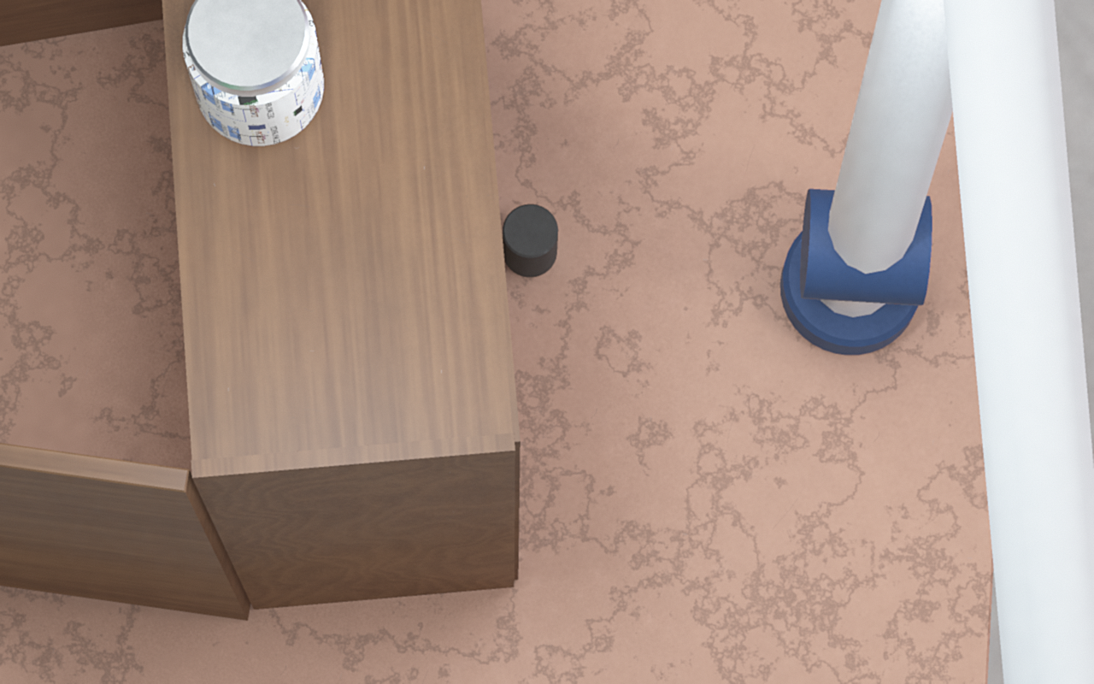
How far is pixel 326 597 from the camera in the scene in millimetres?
2383

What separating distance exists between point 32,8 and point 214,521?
21.23 inches

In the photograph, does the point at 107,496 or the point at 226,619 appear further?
the point at 226,619

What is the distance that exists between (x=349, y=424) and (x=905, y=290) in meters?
0.536

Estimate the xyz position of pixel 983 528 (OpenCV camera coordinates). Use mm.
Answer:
(319, 137, 2428)

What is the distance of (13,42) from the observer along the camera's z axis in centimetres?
250.1

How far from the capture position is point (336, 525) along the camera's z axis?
6.963 ft

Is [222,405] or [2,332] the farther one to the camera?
[2,332]

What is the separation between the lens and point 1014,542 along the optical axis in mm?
1830

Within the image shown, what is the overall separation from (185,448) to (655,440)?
346 mm

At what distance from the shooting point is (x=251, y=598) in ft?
7.737

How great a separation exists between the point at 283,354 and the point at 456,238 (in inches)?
4.91

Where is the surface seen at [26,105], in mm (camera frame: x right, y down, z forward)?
(-392, -178, 2497)

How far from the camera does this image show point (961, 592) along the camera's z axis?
95.12 inches

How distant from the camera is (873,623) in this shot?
7.906 ft

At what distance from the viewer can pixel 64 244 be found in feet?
8.109

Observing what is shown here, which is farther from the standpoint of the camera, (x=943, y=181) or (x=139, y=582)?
(x=943, y=181)
